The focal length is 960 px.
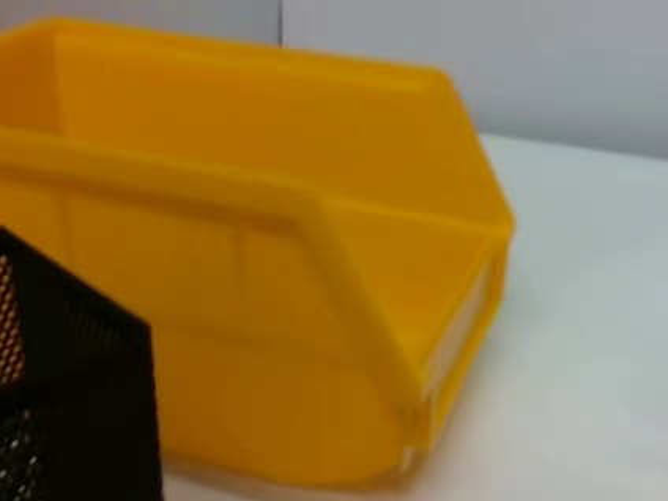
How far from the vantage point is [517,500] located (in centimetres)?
32.6

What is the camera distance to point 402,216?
1.294 ft

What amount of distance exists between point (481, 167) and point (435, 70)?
4.2 cm

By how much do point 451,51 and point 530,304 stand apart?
0.29 meters

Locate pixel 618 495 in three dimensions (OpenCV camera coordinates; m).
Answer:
(0.098, 0.085, 0.330)

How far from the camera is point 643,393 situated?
388 mm

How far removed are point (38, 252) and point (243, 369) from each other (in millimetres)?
86

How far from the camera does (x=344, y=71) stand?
0.38 m

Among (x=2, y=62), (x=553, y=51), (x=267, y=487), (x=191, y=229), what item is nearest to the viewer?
(x=191, y=229)

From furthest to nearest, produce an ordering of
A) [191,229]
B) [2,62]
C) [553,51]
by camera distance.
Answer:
[553,51], [2,62], [191,229]

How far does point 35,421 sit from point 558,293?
1.044 feet

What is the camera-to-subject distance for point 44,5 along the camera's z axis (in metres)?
0.47

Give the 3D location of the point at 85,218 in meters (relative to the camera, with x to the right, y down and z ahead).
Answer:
(-0.077, -0.010, 0.299)

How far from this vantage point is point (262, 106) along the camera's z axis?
399 millimetres

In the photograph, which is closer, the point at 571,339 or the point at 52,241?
the point at 52,241

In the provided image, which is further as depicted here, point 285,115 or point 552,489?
point 285,115

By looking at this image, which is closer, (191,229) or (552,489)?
(191,229)

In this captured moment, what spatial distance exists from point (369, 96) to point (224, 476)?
157mm

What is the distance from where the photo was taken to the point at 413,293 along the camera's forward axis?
0.40 metres

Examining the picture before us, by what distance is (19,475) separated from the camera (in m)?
0.20

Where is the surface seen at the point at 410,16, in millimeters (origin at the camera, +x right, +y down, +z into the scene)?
(55, -168, 694)

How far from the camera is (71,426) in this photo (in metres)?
0.20

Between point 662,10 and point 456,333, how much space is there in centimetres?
40.2
